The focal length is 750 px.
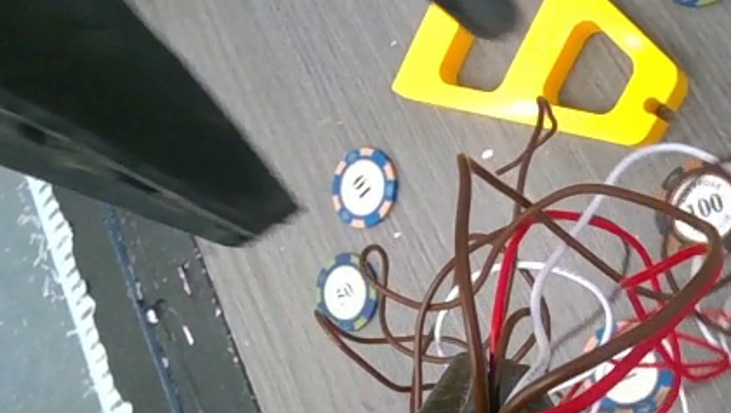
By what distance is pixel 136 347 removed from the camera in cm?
49.4

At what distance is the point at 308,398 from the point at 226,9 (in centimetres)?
22.9

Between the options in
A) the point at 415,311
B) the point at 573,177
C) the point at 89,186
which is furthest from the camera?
the point at 415,311

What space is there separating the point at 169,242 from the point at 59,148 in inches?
15.30

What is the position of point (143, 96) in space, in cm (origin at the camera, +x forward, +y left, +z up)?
(12.0, 3.2, 1.6)

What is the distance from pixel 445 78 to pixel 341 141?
0.247ft

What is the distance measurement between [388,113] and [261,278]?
12.0 centimetres

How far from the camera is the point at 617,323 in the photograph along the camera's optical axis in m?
0.296

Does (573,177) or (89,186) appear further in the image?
(573,177)

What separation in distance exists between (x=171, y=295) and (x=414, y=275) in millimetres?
181

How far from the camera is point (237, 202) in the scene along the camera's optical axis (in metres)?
0.118

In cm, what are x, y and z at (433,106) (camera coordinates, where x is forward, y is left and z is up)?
(36.9, -3.4, 4.7)

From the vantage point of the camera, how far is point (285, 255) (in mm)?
422

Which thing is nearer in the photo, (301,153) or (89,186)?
(89,186)

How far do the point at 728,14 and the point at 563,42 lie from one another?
0.066 metres

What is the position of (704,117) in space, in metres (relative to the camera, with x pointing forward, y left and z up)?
(0.283, -0.133, 0.036)

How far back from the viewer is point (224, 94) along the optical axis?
464mm

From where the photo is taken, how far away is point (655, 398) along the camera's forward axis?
28.1cm

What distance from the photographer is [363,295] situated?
383 millimetres

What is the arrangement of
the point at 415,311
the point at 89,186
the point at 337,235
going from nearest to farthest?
the point at 89,186 → the point at 415,311 → the point at 337,235

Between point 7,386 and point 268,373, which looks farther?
point 7,386

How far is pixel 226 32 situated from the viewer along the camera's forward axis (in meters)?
0.468

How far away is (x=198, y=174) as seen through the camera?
0.381ft
